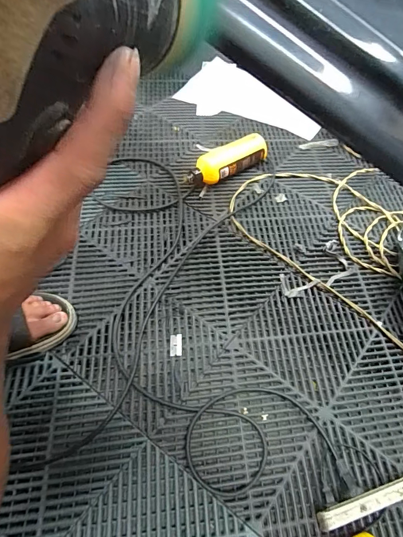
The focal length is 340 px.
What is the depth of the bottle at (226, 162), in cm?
78.8
